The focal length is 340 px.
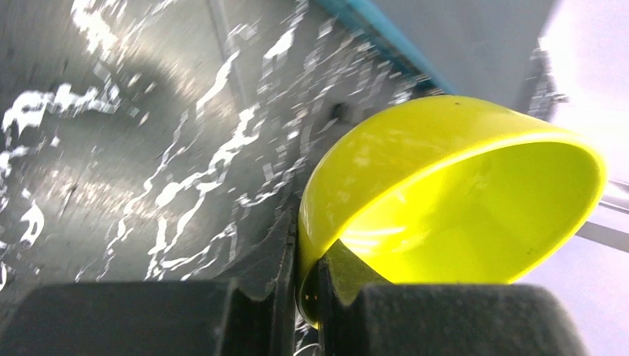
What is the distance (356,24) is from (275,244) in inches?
11.66

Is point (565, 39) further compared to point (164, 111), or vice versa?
point (565, 39)

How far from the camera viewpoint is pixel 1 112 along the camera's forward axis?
0.653ft

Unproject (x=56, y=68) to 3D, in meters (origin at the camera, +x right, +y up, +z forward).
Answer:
(-0.162, 0.069, 0.209)

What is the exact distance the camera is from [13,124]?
20.4 centimetres

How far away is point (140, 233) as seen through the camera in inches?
10.72

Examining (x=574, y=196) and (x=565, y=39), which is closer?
(x=574, y=196)

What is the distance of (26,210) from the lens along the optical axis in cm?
22.0

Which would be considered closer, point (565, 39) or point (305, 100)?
point (305, 100)

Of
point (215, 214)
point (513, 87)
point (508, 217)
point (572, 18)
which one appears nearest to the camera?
point (508, 217)

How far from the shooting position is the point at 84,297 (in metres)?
0.03

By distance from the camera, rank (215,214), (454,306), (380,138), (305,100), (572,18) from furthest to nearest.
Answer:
(572,18) > (305,100) > (215,214) > (380,138) > (454,306)

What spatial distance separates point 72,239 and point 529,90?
796 mm

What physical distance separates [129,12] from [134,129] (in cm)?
7.9

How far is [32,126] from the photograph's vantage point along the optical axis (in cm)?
21.0

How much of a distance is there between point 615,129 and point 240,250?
2.971ft

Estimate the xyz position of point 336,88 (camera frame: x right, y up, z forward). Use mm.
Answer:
(23, 95, 361)

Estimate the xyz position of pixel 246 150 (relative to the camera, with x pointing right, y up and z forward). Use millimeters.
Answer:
(-63, 25, 314)

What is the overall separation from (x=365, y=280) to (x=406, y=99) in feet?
1.31

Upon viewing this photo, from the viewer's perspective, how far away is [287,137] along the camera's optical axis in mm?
339

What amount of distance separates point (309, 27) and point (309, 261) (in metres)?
0.27

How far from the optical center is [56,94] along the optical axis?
0.21 m

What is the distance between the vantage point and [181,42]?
0.824ft
